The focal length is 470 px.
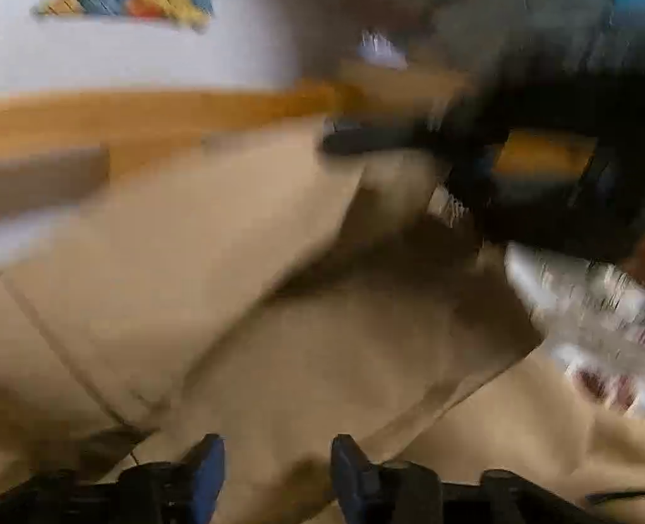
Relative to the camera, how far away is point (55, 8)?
0.379 meters

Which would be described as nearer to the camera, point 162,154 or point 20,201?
point 20,201

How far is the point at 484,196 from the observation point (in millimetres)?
155

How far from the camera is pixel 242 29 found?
58.5 cm

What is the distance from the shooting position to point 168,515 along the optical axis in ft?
0.265

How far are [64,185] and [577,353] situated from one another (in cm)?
51.3

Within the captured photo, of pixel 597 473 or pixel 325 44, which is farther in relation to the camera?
pixel 325 44

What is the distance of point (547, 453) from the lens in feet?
0.926

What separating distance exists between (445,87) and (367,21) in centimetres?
20.1

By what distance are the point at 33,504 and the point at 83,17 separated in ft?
1.644

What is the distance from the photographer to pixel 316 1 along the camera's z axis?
0.668 metres

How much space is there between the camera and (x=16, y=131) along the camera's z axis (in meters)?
0.342

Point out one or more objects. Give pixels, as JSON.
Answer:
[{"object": "large tan garment", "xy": [271, 305]}]

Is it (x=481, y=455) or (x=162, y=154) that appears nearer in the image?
(x=481, y=455)

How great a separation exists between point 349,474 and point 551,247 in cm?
11.6

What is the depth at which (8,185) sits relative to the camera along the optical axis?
37.1 cm

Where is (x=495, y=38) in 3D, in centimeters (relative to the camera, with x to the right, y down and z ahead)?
(20.4, -26.5, 48.1)

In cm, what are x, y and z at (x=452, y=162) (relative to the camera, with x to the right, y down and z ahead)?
(4.3, -3.4, 15.0)
